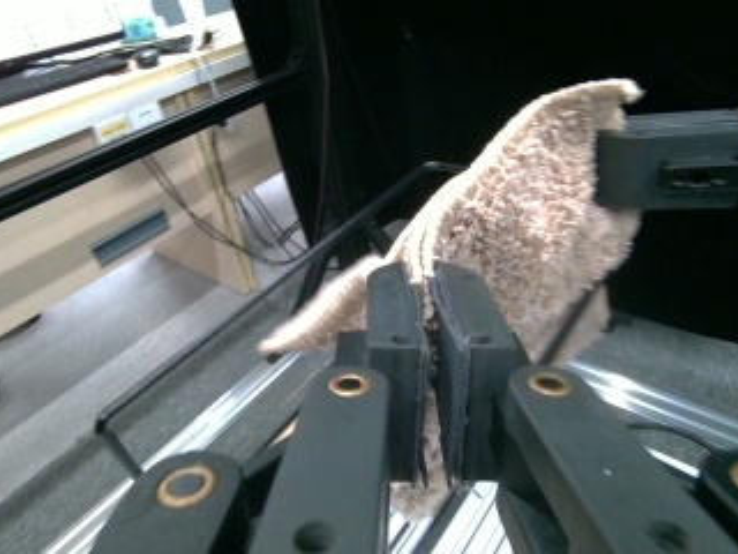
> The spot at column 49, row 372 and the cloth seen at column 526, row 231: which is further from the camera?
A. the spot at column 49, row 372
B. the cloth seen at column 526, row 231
A
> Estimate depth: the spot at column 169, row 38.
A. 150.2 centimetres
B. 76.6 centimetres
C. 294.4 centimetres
A
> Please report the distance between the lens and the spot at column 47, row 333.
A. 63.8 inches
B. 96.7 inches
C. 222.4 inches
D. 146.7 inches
A
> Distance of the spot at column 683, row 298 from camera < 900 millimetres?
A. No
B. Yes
A
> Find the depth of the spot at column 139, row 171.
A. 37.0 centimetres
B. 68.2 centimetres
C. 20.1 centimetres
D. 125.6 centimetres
D
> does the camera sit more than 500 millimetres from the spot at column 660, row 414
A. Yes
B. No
A
